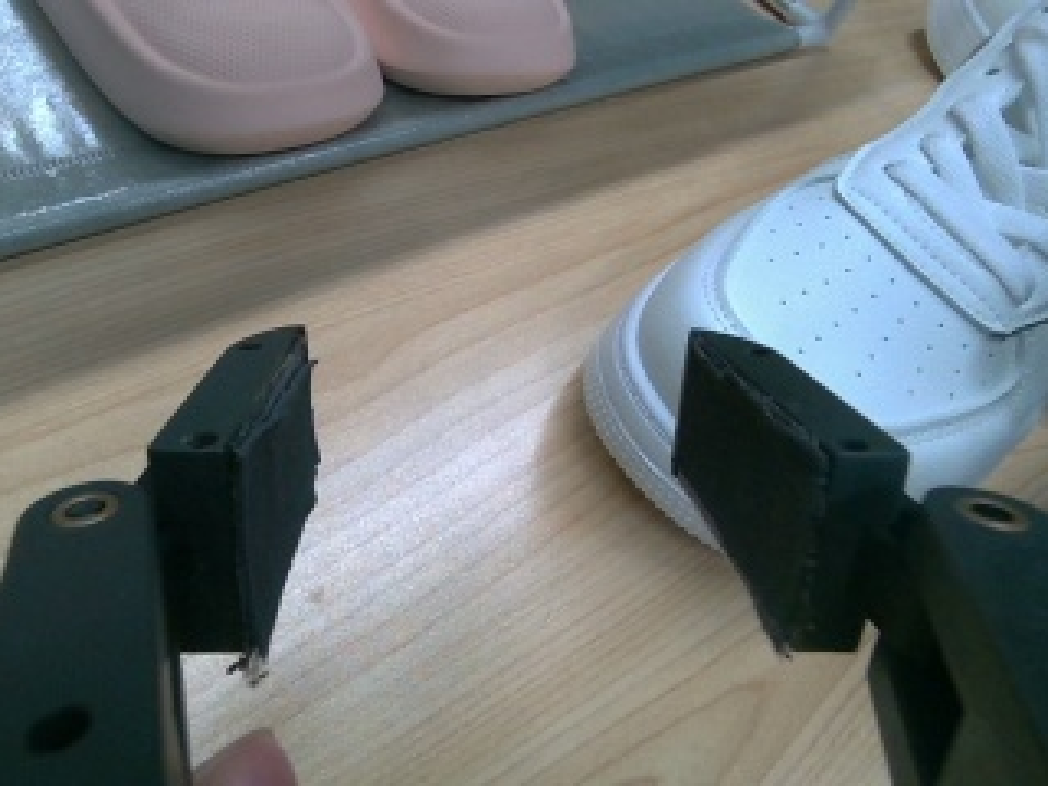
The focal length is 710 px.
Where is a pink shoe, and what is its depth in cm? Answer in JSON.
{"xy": [234, 73], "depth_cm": 20.5}
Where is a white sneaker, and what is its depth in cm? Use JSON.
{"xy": [921, 270], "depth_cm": 17.4}
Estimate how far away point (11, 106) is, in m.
0.217
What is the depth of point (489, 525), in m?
0.183
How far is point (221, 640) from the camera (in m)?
0.081
